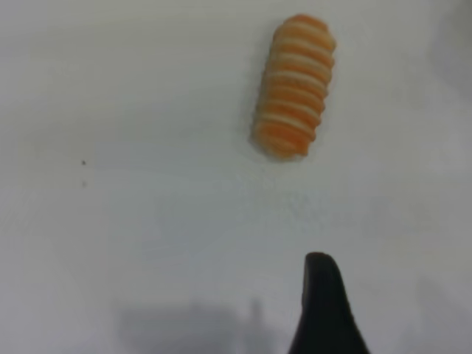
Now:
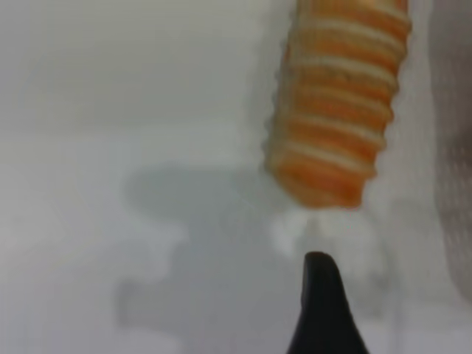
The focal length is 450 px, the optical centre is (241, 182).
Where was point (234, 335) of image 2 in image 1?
[225, 239]
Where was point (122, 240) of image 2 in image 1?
[158, 183]
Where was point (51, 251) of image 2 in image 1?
[116, 187]
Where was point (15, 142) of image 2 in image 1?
[97, 127]
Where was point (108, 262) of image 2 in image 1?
[150, 195]
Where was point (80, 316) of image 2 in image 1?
[132, 225]
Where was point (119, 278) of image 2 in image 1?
[156, 204]
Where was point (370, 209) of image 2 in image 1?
[307, 170]
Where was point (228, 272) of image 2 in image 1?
[222, 203]
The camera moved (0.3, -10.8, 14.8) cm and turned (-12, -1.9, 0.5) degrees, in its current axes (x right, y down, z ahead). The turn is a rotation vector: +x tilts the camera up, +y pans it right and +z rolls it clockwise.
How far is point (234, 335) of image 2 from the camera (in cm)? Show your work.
Match in image 1: (225, 239)
Lens distortion: small
Corrected for the turn = (225, 239) rotated by (12, 1.9, -0.5) degrees = (240, 144)
Parallax in y = 144 − 335 = -191 px
Pixels from centre = 144 − 182 = -38 px
Depth = (focal length × move down − pixels from centre × move ahead) ÷ parallax = (450 × (-10.8) − (-38) × 14.8) ÷ (-191) = (-4860 − (-562.4)) ÷ (-191) = -4297.6 ÷ (-191) = 22.5 cm
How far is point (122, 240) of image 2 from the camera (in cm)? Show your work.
Match in image 1: (158, 183)
Lens distortion: small
Corrected for the turn = (158, 183) rotated by (12, 1.9, -0.5) degrees = (171, 88)
Parallax in y = 88 − 240 = -152 px
Pixels from centre = 88 − 182 = -94 px
Depth = (focal length × move down − pixels from centre × move ahead) ÷ parallax = (450 × (-10.8) − (-94) × 14.8) ÷ (-152) = (-4860 − (-1391.2)) ÷ (-152) = -3468.8 ÷ (-152) = 22.8 cm
